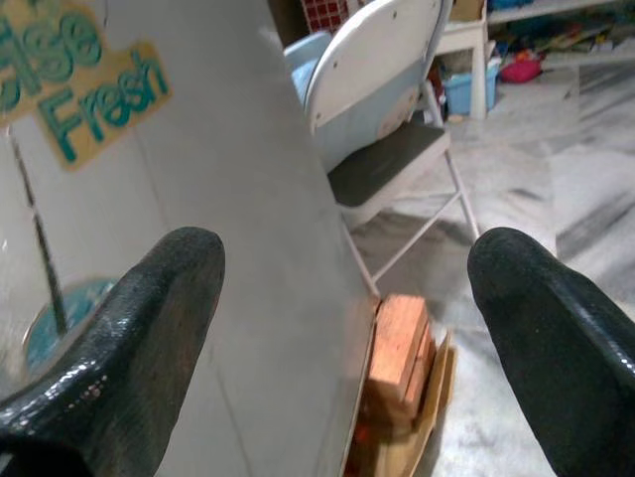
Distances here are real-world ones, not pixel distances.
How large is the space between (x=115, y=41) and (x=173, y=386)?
272mm

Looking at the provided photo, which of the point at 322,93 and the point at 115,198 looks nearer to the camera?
the point at 115,198

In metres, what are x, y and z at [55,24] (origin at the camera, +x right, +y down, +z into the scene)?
(-0.153, -0.123, 0.231)

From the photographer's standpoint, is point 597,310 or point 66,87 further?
point 66,87

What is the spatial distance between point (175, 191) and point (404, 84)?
27.77 inches

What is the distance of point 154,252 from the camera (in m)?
0.082

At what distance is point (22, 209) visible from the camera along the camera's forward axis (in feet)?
0.696

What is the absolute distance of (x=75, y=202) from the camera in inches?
9.40

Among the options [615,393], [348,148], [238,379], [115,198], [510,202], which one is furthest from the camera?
[510,202]

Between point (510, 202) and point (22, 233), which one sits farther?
point (510, 202)

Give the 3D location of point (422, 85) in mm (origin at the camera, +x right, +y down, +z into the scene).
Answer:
(244, -351, 940)

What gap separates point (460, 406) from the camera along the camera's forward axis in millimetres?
826

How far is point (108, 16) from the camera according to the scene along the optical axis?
10.34 inches

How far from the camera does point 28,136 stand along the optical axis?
216 mm

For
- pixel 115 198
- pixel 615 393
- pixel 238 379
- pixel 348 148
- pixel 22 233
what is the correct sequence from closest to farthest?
1. pixel 615 393
2. pixel 22 233
3. pixel 115 198
4. pixel 238 379
5. pixel 348 148

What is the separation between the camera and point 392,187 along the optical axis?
33.42 inches

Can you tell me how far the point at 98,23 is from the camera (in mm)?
256

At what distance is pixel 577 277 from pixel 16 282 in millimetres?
248

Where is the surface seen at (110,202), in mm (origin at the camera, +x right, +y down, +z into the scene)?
(-135, -22, 260)

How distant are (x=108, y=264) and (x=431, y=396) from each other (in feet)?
2.417

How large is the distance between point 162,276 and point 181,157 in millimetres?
270

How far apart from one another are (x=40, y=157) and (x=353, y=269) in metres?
0.542

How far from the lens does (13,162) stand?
20.9cm
